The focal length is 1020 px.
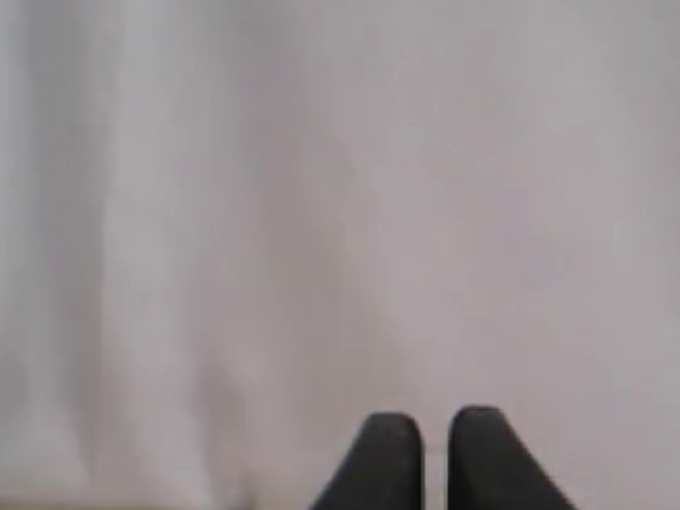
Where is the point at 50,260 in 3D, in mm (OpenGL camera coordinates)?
(-206, -4, -747)

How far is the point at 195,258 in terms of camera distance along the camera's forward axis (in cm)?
70.9

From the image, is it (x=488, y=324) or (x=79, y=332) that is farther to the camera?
(x=79, y=332)

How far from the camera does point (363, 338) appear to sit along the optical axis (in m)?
0.684

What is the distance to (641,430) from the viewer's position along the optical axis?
636 millimetres

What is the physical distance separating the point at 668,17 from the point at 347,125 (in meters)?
0.203

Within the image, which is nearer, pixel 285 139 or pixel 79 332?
pixel 285 139

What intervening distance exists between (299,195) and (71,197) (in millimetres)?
170

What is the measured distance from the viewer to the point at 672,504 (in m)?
0.642

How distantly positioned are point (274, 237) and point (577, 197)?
7.98 inches

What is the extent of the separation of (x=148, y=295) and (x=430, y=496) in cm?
63.0

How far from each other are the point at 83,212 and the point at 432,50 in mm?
276

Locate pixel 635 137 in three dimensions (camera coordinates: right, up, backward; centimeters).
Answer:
(17.3, 6.8, -58.9)

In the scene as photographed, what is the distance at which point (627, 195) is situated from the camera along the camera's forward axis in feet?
1.963

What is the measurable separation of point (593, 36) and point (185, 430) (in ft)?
1.322

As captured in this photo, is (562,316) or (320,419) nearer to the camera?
(562,316)

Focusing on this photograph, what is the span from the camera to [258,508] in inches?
29.69

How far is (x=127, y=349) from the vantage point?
74.7cm

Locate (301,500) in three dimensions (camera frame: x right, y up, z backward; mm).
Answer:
(-27, -175, -731)

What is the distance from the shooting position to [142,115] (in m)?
0.690

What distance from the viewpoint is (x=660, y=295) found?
0.608 meters
